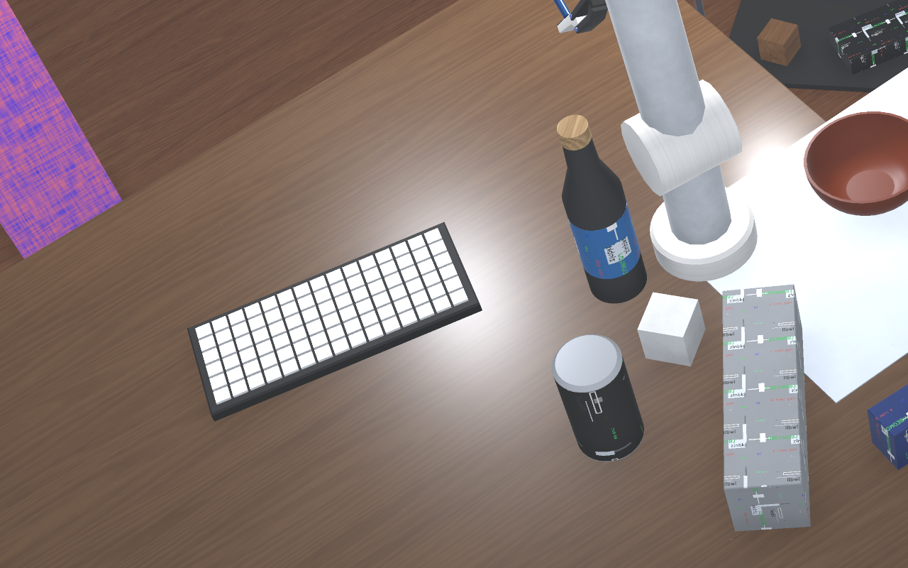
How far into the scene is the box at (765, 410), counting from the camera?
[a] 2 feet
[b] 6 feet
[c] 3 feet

[b] 6 feet

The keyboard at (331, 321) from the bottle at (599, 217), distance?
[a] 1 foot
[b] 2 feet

[a] 1 foot

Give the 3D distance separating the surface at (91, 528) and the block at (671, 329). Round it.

2 feet

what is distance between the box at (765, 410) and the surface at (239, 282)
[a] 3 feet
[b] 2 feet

[b] 2 feet

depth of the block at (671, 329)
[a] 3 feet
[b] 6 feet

[b] 6 feet

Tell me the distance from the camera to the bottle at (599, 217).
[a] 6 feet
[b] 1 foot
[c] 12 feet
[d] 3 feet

[a] 6 feet

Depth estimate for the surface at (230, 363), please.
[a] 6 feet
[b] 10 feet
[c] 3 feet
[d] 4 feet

[a] 6 feet

